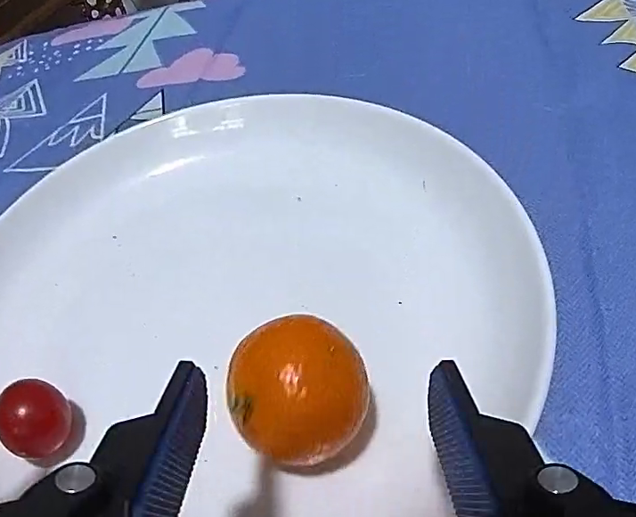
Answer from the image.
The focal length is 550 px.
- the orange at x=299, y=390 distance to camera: 5.9 in
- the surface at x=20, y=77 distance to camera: 18.2 in
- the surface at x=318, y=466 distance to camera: 6.9 in
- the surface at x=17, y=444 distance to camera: 6.7 in
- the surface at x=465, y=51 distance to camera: 13.9 in
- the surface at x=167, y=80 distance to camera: 15.3 in
